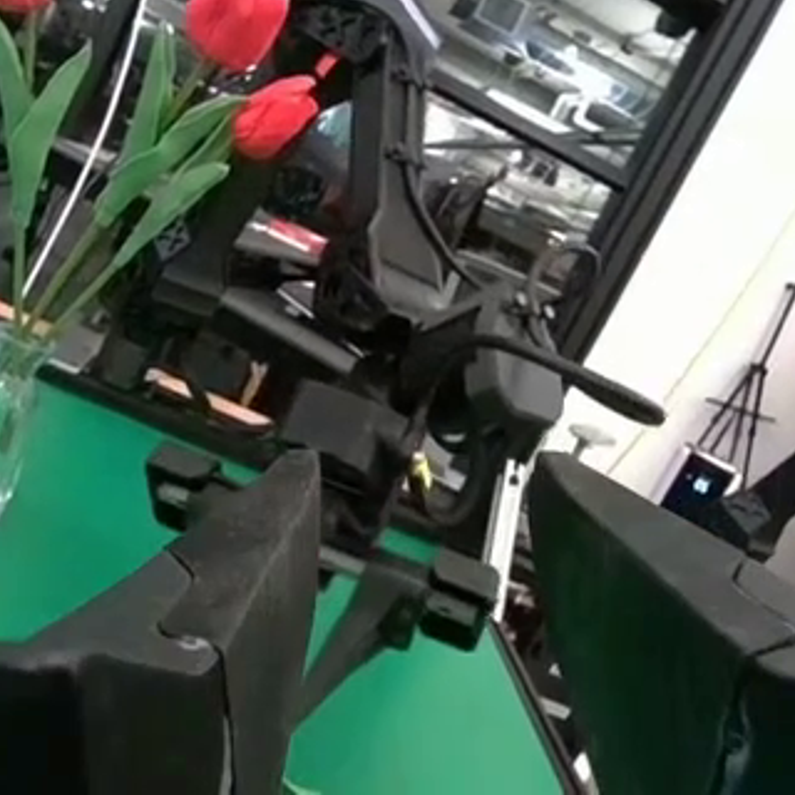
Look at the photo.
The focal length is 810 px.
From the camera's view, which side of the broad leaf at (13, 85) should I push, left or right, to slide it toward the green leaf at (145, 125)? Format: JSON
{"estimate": "left"}
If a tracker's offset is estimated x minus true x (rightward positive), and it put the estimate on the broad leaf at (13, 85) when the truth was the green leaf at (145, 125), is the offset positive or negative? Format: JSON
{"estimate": "negative"}
